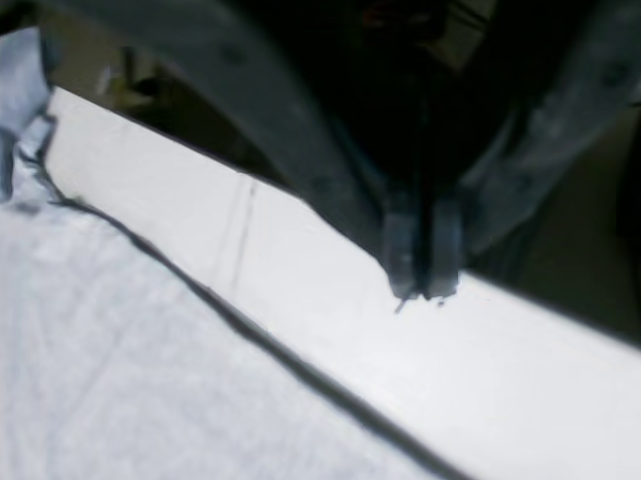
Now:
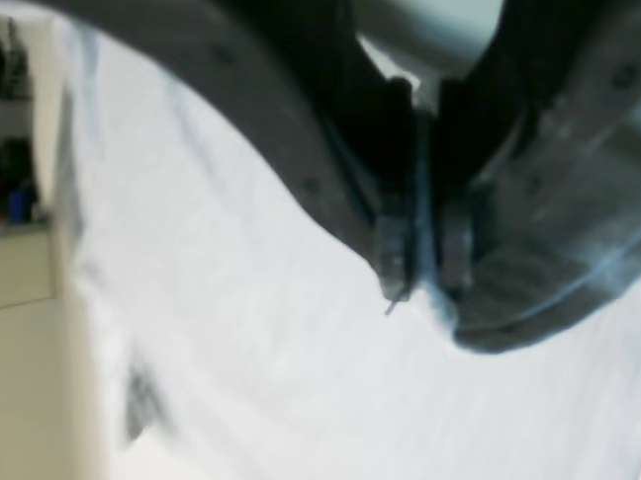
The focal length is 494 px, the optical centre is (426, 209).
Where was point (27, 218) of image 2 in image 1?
out of view
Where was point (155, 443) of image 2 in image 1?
out of view
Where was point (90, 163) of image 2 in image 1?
out of view
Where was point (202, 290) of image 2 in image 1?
out of view
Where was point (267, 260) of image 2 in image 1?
out of view
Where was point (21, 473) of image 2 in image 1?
out of view
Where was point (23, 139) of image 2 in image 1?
out of view
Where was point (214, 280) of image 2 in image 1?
out of view
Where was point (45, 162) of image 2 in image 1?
out of view
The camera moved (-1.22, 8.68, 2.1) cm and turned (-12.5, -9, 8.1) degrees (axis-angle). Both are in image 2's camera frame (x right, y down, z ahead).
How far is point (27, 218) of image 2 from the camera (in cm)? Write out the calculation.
Match in image 1: out of view, so can't triangulate
Depth: about 79.6 cm
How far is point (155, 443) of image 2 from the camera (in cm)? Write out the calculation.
Match in image 1: out of view, so can't triangulate
Depth: about 53.6 cm
